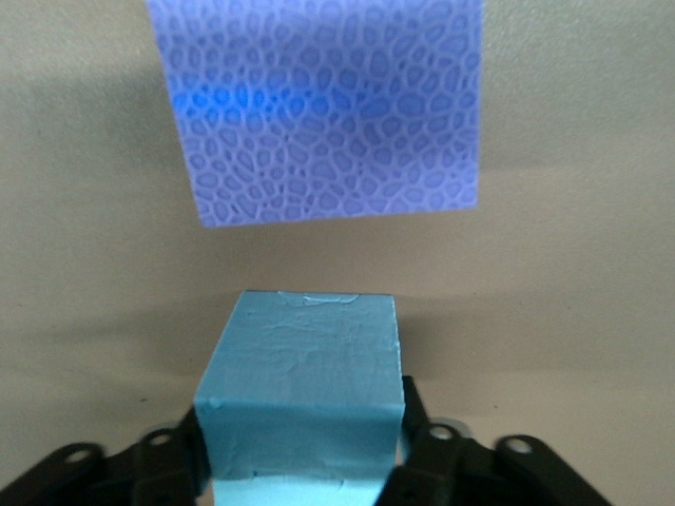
From this vantage point, how far off is point (397,276) (cm)? Roughly is fine. Return JSON.
Answer: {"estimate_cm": 16}
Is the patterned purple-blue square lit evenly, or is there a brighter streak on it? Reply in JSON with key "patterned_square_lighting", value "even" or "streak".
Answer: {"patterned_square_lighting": "streak"}
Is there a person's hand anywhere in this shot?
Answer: No, there's no hand in view.
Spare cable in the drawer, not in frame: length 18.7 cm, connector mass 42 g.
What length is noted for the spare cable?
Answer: The spare cable is noted as 18.7 cm long.
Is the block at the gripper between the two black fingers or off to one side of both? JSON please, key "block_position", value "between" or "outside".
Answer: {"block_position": "between"}
